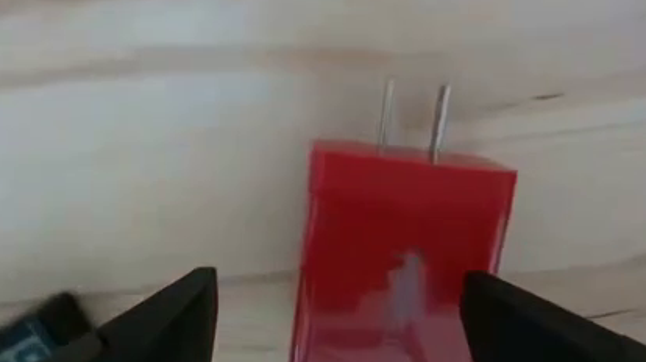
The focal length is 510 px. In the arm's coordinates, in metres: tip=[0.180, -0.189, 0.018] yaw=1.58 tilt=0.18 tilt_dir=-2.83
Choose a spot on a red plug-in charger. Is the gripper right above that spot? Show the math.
Red plug-in charger: pixel (375, 264)
Spot straight below the gripper: (338, 242)
Gap right in the image ~ 0.007 m
Gap up in the image ~ 0.005 m (measured in the arm's xy plane; from this camera angle, the point appears below the landing spot)
Image right, in the arm's axes = (cos(yaw), sin(yaw)) = (cos(1.58), sin(1.58)) = (-0.009, 1.000)
Image up, in the arm's axes = (-sin(yaw), cos(yaw)) = (-1.000, -0.009)
Move = gap right * image right + gap up * image up = 0.007 * (-0.009, 1.000) + 0.005 * (-1.000, -0.009) = (-0.005, 0.007) m
New position = tip + move = (0.180, -0.189) + (-0.005, 0.007) = (0.175, -0.182) m
Length of the move = sqrt((-0.005)**2 + 0.007**2) = 0.009 m
Lined up (within 0.02 m)? 0.009 < 0.02, so yes
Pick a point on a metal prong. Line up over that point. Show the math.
Metal prong: pixel (443, 89)
Spot straight below the gripper: (338, 242)
Gap right in the image ~ 0.027 m
Gap up in the image ~ 0.043 m
Image right, in the arm's axes = (cos(yaw), sin(yaw)) = (cos(1.58), sin(1.58)) = (-0.009, 1.000)
Image up, in the arm's axes = (-sin(yaw), cos(yaw)) = (-1.000, -0.009)
Move = gap right * image right + gap up * image up = 0.027 * (-0.009, 1.000) + 0.043 * (-1.000, -0.009) = (-0.043, 0.027) m
New position = tip + move = (0.180, -0.189) + (-0.043, 0.027) = (0.137, -0.162) m
Length of the move = sqrt((-0.043)**2 + 0.027**2) = 0.051 m
Lined up already (within 0.02 m)? 0.051 >= 0.02, so no
